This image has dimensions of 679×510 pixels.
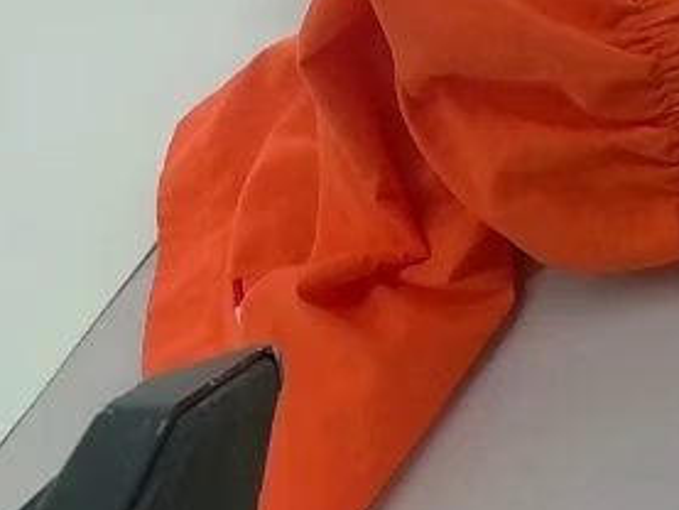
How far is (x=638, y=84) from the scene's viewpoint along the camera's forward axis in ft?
0.707

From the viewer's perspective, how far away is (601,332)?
23.4 centimetres

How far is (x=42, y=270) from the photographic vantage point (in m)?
0.436

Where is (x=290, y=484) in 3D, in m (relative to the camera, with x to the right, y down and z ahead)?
(-0.012, 0.059, 0.251)

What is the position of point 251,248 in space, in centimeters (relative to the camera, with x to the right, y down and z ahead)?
(-2.7, -0.2, 31.6)

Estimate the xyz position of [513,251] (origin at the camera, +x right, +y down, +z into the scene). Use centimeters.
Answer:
(4.9, -0.1, 26.9)

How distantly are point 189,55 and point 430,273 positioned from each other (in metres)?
0.264

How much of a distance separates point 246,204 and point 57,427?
10.7 cm

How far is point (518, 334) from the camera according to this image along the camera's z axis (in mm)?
249

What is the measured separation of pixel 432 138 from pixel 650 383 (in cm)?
8.0

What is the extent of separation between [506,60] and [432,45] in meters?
0.017

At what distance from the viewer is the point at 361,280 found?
0.264 m

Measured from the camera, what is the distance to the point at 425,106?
239mm

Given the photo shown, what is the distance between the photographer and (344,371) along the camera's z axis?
25.7 cm

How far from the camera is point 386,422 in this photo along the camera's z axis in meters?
0.251

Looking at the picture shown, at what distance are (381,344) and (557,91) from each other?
8.0cm

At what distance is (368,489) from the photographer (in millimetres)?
248

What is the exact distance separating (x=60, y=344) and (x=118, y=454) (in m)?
0.328
